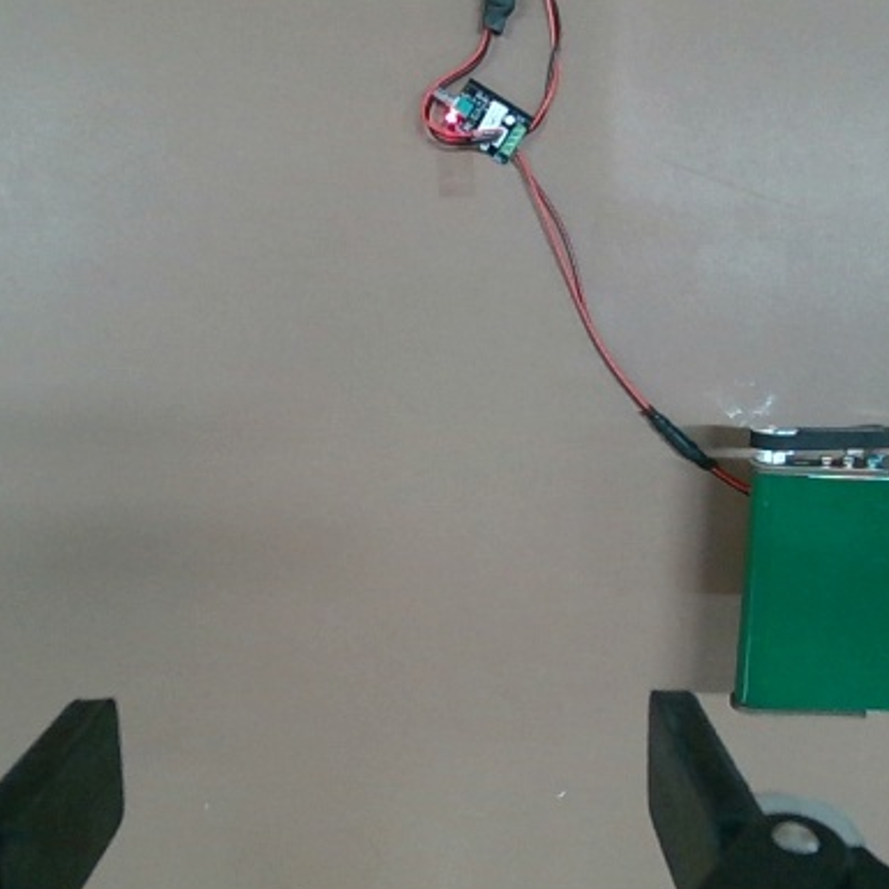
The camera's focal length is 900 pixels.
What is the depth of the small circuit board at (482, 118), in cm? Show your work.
Real span ≈ 4.9 cm
Opposite edges: (454, 99), (518, 142)
Span in the image = √((518 − 454)² + (142 − 99)²) = 77 px
Distance = focal length × real span ÷ span in the image = 900 × 4.9 ÷ 77 = 57.3 cm
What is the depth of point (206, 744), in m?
0.623
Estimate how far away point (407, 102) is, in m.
0.581
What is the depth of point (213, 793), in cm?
62.6
